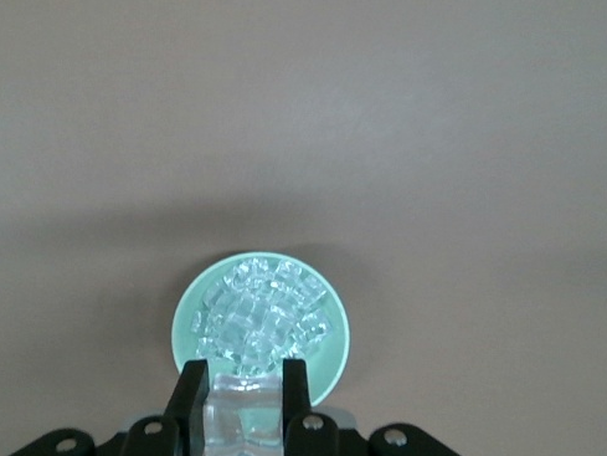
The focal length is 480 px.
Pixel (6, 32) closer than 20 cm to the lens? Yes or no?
No.
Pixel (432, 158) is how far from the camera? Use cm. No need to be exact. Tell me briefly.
The z-distance from the camera to pixel (432, 158) is 40 cm.
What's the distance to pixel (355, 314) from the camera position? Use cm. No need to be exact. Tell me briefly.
From the viewpoint of this photo, pixel (355, 314) is 41 cm away.
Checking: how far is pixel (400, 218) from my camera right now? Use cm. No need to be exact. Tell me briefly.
The distance between the lens and pixel (400, 218) is 40 cm.
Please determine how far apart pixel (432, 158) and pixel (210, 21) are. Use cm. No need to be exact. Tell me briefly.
The vector from pixel (432, 158) to pixel (210, 21) has a length of 21 cm.
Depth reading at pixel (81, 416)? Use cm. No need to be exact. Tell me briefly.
The camera is separated from pixel (81, 416) by 41 cm.
